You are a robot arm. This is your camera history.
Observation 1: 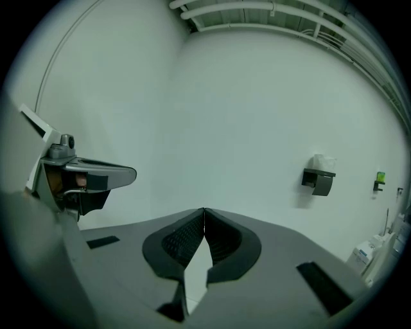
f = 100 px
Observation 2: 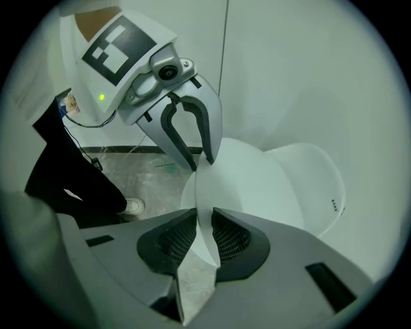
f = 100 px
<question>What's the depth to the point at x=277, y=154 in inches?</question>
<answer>14.8 inches</answer>
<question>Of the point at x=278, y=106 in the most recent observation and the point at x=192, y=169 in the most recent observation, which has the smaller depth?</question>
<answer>The point at x=192, y=169 in the most recent observation</answer>
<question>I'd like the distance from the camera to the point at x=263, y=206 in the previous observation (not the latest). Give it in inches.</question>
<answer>20.2 inches</answer>
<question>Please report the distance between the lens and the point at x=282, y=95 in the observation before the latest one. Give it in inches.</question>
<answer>18.1 inches</answer>
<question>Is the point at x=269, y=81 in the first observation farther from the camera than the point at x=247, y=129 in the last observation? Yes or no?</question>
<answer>No</answer>
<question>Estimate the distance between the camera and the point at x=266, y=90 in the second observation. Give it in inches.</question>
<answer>18.7 inches</answer>
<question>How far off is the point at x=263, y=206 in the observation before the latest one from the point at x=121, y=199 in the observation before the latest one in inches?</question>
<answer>35.4 inches</answer>
